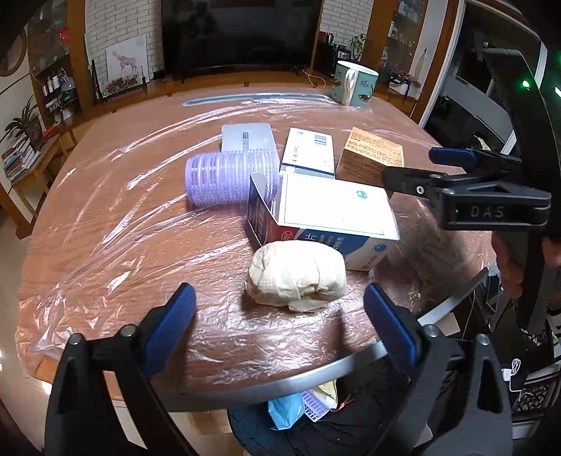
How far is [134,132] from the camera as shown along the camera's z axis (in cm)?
24.8

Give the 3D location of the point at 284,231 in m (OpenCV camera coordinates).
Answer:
(0.003, 0.000, 0.120)

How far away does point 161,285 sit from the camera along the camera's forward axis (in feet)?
0.436

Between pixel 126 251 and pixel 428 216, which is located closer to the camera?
pixel 126 251

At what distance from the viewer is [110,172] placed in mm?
195

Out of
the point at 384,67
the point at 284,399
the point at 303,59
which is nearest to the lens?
the point at 284,399

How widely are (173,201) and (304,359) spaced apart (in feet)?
0.540

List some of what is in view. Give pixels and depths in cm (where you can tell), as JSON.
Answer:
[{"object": "counter", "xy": [116, 225], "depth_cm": 15.6}, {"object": "purple ribbed roller", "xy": [228, 179], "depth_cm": 15.1}, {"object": "black bin", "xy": [263, 440]}, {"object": "tan box", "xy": [372, 156], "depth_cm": 16.5}, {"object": "pale flat case", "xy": [247, 137], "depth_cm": 20.3}, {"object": "white-and-blue carton", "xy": [326, 225], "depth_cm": 12.0}]

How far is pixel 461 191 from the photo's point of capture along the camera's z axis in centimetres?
8.4

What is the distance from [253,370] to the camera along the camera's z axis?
109mm

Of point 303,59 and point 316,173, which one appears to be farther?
point 303,59

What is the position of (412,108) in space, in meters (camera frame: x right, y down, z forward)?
(1.648, -1.497, 1.958)

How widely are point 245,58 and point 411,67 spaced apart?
78.32 inches

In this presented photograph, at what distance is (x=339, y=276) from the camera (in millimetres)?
100

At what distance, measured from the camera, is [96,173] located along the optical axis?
7.63 inches

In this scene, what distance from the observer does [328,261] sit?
10.0 centimetres

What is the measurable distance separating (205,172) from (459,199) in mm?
164

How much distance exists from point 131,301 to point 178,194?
10.3 cm
